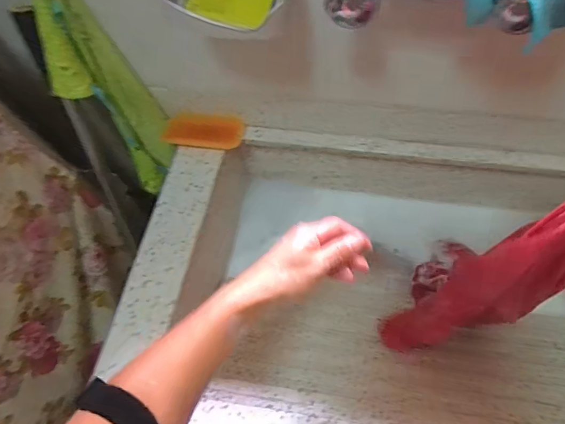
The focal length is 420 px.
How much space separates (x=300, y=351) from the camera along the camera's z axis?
61.7cm

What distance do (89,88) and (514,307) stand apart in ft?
2.091

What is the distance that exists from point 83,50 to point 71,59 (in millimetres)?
20

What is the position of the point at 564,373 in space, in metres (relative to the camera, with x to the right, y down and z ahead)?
(0.400, 0.229, 0.554)

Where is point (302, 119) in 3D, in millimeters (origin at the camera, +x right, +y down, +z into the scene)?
(32, -141, 652)

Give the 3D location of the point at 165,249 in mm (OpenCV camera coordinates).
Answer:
(-168, 56, 631)

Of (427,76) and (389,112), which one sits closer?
(427,76)

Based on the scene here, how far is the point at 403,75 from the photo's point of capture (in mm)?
548

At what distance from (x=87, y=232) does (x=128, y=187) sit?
0.654 feet

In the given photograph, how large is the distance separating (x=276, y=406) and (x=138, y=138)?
48.7 centimetres

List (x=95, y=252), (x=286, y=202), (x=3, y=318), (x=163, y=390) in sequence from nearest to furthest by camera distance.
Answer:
(x=163, y=390)
(x=3, y=318)
(x=95, y=252)
(x=286, y=202)

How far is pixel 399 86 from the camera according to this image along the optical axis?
22.19 inches

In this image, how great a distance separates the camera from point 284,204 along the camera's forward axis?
0.842 metres

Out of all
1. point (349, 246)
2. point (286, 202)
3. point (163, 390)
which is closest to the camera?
point (163, 390)

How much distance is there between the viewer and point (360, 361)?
1.970 feet

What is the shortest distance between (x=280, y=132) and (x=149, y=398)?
0.478m

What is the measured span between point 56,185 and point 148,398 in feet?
1.448

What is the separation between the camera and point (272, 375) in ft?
1.922

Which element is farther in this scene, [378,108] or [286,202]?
[286,202]

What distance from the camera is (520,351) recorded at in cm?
59.5

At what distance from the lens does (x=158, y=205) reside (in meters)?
0.663

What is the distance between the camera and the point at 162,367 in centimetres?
30.9

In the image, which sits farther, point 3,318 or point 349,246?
point 3,318
